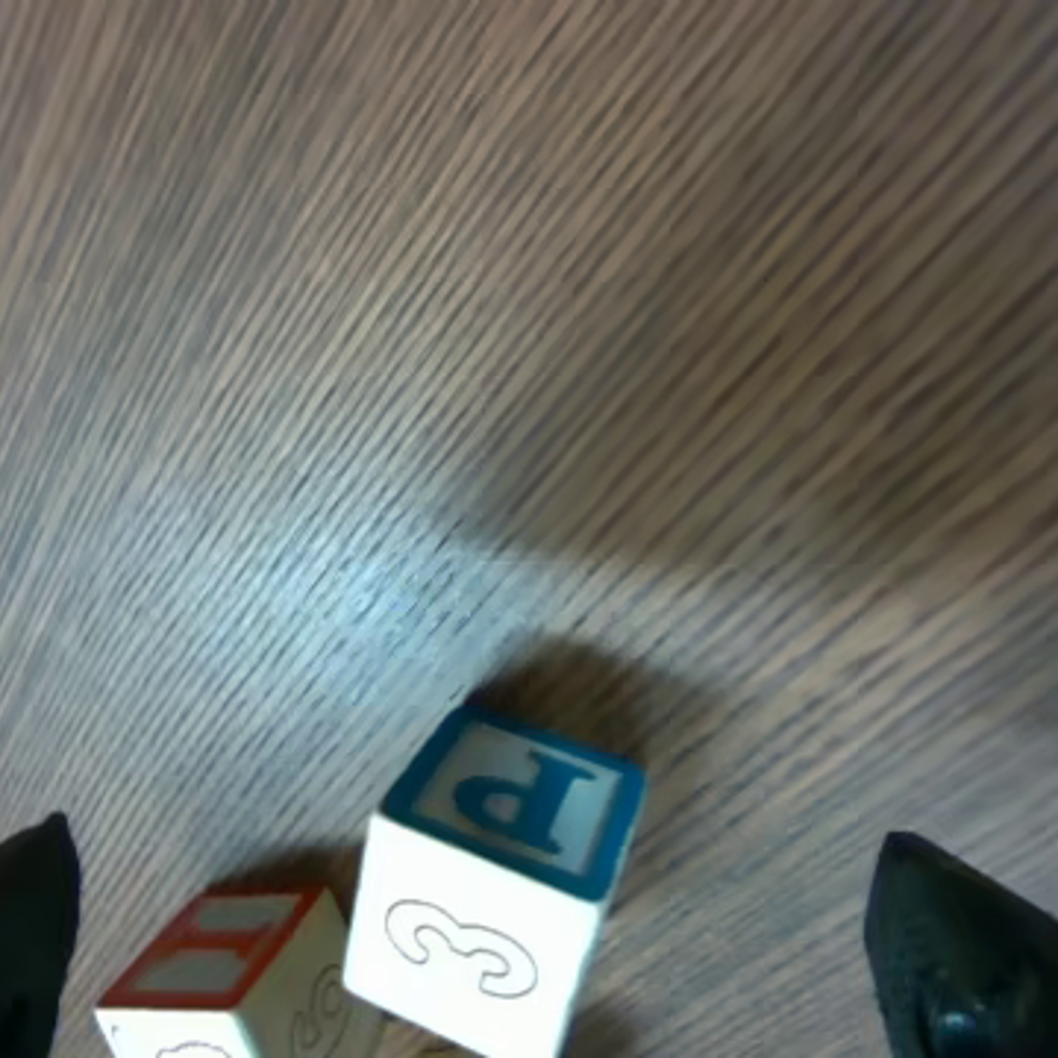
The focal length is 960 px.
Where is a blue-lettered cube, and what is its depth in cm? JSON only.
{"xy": [498, 839], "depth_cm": 11.4}
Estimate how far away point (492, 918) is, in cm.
11.3
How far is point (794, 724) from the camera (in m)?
0.124
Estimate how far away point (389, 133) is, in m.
0.118
